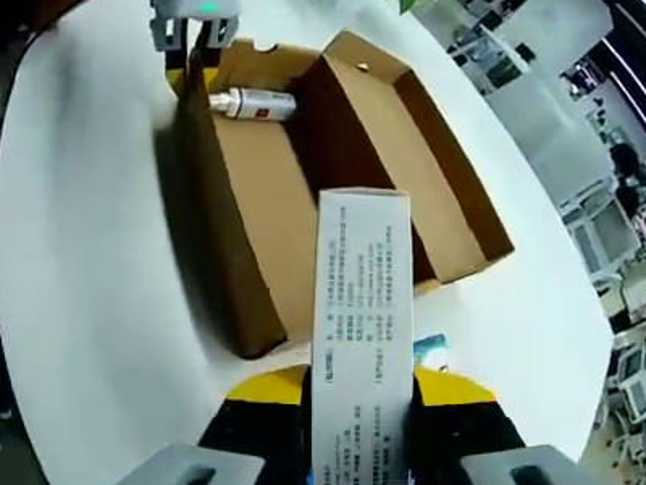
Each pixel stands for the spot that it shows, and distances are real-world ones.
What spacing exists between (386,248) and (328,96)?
1.043 feet

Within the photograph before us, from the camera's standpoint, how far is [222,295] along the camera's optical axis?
282 millimetres

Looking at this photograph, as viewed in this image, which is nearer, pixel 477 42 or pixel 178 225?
pixel 178 225

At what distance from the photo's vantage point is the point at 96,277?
230 mm

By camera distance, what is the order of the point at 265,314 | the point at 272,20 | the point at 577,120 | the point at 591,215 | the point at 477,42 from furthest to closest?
the point at 477,42 → the point at 591,215 → the point at 577,120 → the point at 272,20 → the point at 265,314

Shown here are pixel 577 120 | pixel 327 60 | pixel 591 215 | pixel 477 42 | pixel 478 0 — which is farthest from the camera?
pixel 478 0

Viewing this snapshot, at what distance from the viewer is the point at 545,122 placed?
0.904 meters

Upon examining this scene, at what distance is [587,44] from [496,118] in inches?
175.30

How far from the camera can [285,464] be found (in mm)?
65

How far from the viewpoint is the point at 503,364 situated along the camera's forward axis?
42.4 cm

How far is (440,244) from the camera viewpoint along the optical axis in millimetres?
335

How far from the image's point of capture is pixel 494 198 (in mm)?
639

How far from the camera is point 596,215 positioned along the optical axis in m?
1.884

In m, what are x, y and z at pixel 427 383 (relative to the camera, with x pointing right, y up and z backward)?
(0.031, -0.043, -0.094)

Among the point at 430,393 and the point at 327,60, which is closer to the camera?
the point at 430,393

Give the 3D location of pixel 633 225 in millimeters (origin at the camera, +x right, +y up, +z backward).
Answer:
(2149, 69, -1628)

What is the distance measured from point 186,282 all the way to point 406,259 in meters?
0.223

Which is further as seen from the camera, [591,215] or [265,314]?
[591,215]

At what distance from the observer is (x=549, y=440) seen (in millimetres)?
402

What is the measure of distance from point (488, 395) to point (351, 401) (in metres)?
0.040

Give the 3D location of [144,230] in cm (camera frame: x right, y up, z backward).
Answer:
(-15.7, 0.8, -27.0)

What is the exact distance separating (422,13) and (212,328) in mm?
5056

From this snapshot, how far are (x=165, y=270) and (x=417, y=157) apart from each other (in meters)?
0.313
